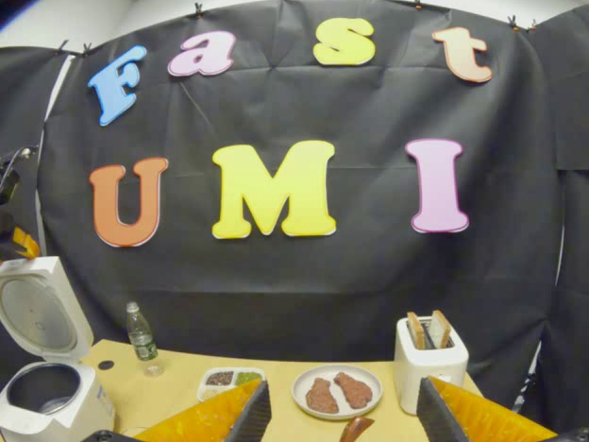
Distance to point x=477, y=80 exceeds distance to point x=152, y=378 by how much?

0.165 m

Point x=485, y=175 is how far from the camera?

0.795 m

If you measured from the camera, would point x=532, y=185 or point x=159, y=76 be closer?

point x=532, y=185

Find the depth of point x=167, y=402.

0.543 m

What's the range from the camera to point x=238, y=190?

0.891 m

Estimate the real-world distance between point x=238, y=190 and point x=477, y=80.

0.914 m

